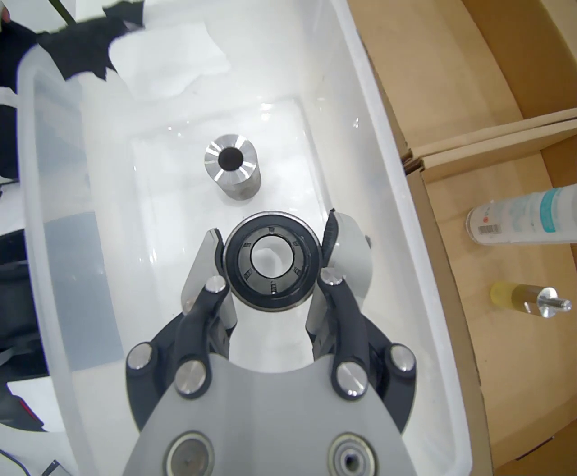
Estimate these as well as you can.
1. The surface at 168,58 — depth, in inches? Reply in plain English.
The range from the camera to the surface at 168,58 is 5.6 inches.
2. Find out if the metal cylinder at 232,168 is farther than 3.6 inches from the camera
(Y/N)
Y
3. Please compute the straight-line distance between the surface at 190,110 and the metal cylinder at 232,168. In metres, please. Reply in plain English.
The surface at 190,110 and the metal cylinder at 232,168 sit about 0.097 metres from each other.
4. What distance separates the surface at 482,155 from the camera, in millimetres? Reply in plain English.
The surface at 482,155 is at a depth of 148 millimetres.
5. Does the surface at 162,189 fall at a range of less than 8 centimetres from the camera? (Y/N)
N
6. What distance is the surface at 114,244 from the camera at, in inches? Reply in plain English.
The estimated depth of the surface at 114,244 from the camera is 7.6 inches.
